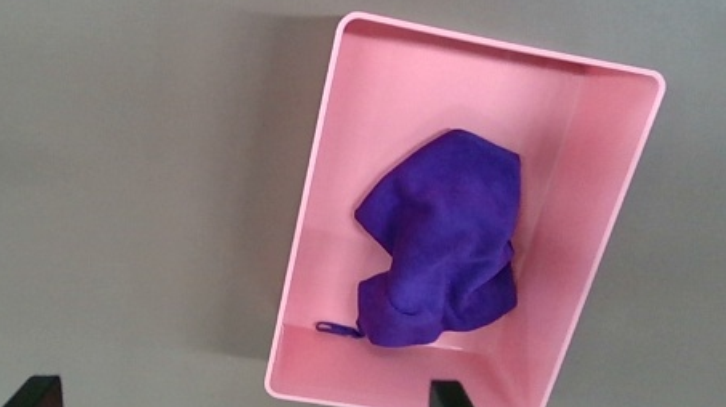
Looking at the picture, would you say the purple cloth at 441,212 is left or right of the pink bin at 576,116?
left

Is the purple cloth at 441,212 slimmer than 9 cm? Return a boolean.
false

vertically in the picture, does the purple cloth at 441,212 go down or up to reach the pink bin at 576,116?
up

